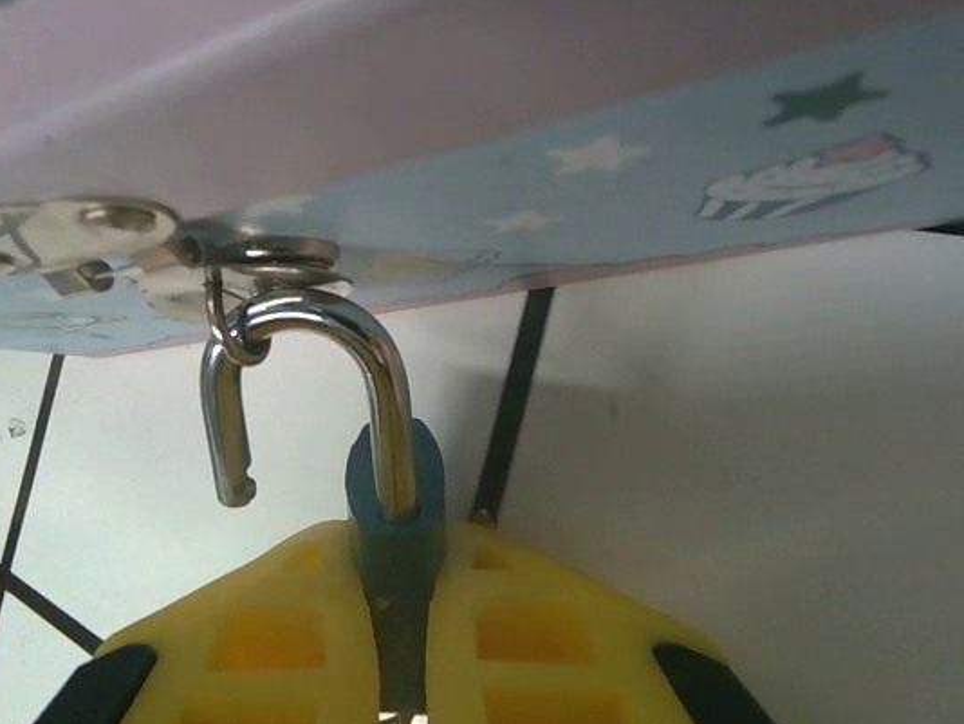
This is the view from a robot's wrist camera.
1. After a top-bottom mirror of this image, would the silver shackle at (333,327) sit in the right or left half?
left
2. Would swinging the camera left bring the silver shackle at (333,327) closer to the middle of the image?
yes
